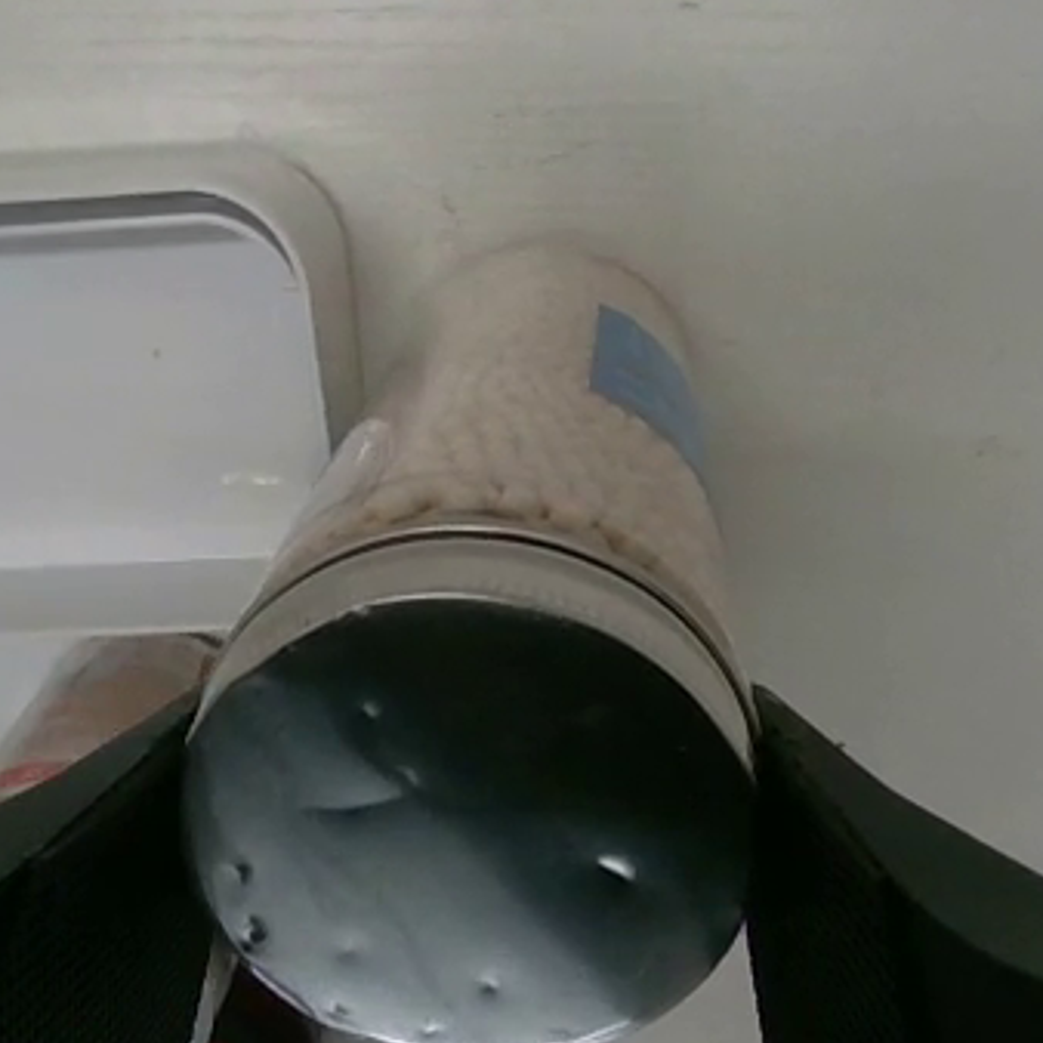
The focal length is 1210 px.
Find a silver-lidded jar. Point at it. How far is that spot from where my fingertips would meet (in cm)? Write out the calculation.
Where the fingertips would meet: at (486, 711), depth ≈ 14.9 cm
Silver-lidded jar: at (470, 791), depth ≈ 11.1 cm
Forward = object depth − fingertip depth = 11.1 − 14.9 = -3.8 cm
Right of the fingertips ≈ 0.0 cm
Down from the fingertips ≈ 0.3 cm
Straight-line distance = √(forward² + right² + down²) = √((-3.8)² + 0.0² + 0.3²) = 3.8 cm
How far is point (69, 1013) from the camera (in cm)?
9.6
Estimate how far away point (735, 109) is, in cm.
23.1
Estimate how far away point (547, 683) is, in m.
0.11
